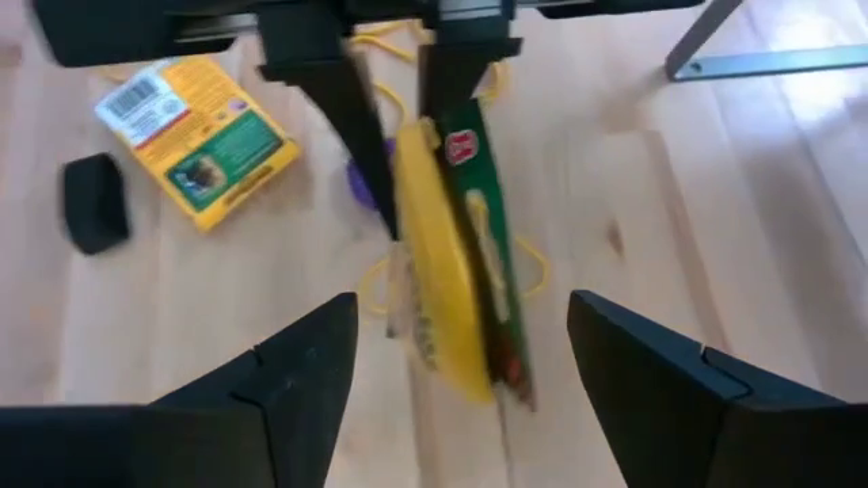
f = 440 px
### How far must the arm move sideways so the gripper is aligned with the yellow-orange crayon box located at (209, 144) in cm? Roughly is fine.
left: 14 cm

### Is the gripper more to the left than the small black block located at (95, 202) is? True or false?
false

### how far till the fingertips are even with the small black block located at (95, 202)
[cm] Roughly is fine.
12 cm

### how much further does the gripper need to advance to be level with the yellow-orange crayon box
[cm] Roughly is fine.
16 cm

